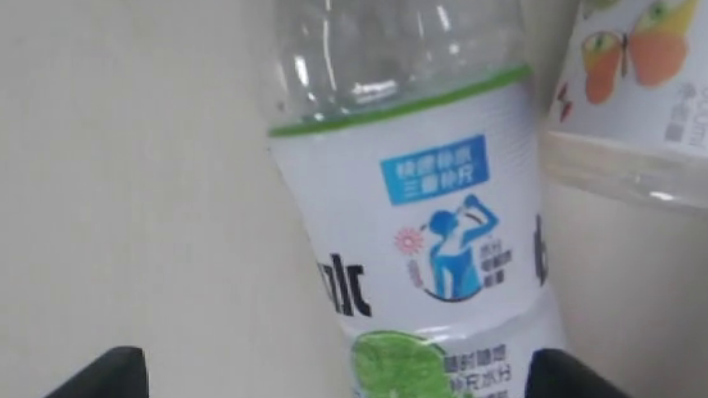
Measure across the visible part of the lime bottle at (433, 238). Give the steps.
Physical size ≈ 5.9 cm
Edge pixels: (315, 253), (542, 225)
Size in pixels = √((542 − 315)² + (253 − 225)²) = 229 px
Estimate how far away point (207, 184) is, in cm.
20.0
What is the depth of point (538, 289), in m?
0.164
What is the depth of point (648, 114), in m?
0.156
